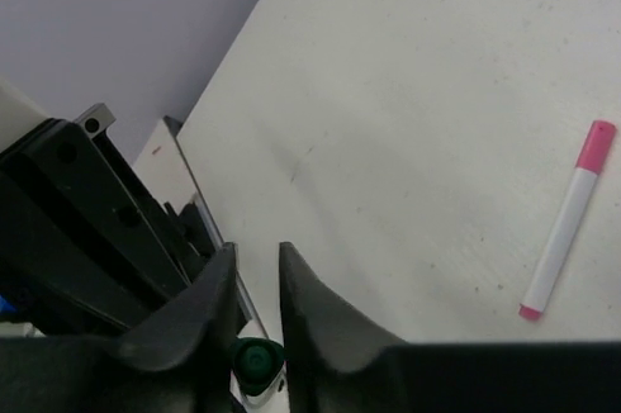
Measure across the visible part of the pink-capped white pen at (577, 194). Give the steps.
Real size: about 12.2 cm
Edges: (528, 319), (606, 122)
Size in the image = sqrt((606 - 528)^2 + (319 - 122)^2) = 212 px
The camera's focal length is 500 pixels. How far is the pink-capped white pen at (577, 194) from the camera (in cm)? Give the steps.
Distance = focal length * real size / size in the image = 500 * 12.2 / 212 = 28.8 cm
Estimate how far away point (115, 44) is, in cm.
66.8
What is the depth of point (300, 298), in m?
0.100
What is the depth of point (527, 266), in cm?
30.2
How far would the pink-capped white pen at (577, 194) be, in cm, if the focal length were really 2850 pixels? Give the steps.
Distance = focal length * real size / size in the image = 2850 * 12.2 / 212 = 164.0 cm
